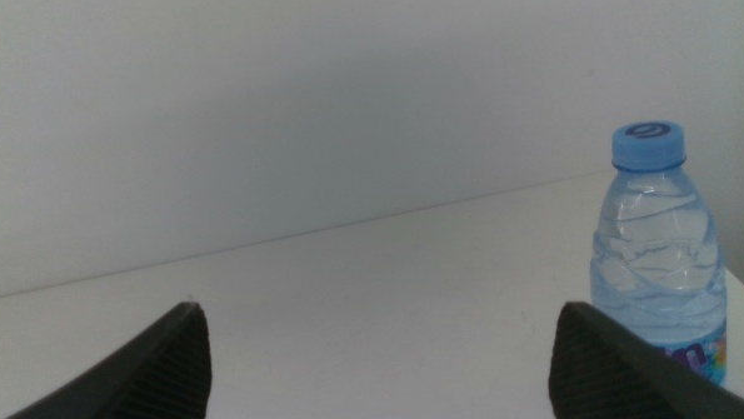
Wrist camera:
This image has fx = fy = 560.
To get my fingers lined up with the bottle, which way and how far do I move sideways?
Right by 143 mm
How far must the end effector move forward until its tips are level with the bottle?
145 mm
